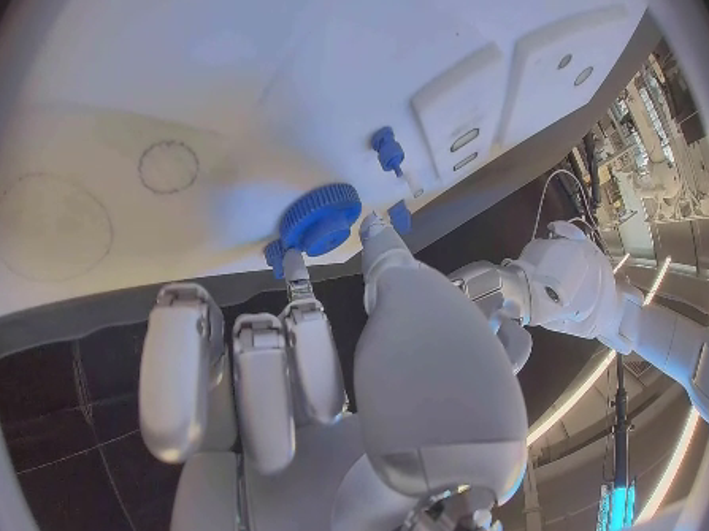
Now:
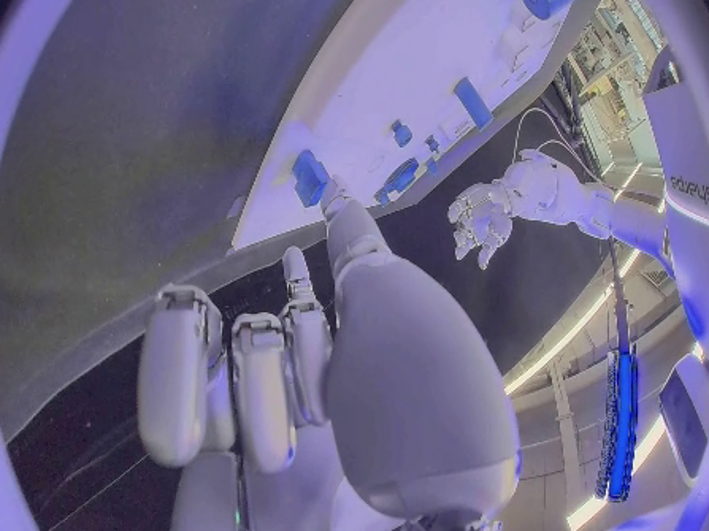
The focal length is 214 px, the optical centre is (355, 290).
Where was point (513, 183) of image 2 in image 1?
[544, 272]
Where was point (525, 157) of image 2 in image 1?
[559, 233]
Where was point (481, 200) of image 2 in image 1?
[487, 294]
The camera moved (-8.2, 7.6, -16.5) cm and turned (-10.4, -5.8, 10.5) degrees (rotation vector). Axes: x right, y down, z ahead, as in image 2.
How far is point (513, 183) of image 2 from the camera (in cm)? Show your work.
In image 1: (544, 272)
Lens distortion: too large to triangulate
Estimated depth ≈ 30.6 cm
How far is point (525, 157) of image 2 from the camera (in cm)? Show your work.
In image 1: (559, 233)
Lens distortion: too large to triangulate
Estimated depth ≈ 30.1 cm
